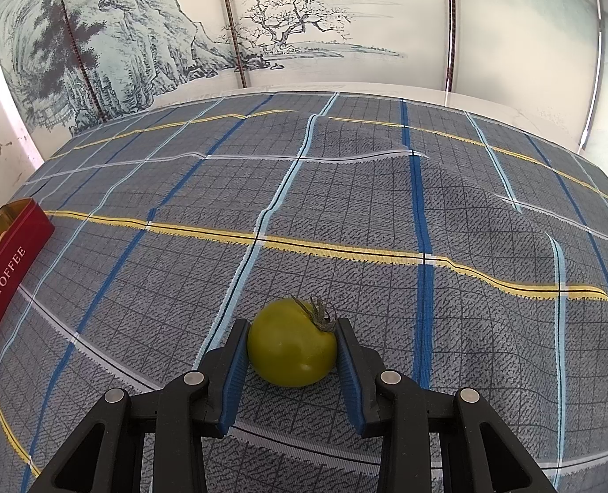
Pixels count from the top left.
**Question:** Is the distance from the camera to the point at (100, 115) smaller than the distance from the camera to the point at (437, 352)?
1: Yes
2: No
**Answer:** 2

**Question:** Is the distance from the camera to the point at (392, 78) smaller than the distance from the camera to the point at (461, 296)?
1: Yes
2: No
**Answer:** 2

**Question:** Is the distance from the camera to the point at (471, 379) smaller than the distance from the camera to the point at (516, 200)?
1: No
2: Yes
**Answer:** 2

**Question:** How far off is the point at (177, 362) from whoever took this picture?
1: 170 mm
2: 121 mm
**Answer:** 2

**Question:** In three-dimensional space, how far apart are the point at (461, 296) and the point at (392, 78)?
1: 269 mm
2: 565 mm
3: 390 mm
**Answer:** 2

